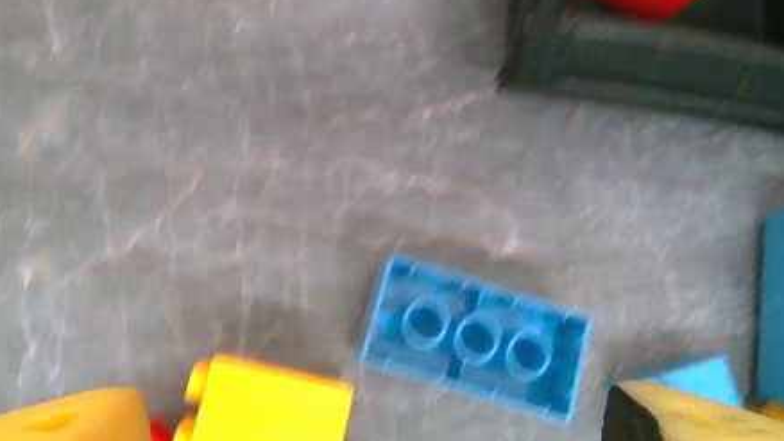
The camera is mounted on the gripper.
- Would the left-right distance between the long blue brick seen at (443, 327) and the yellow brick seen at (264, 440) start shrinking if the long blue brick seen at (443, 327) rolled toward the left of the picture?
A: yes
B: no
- A
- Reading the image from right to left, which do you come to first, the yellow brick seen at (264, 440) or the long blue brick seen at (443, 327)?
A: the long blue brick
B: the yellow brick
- A
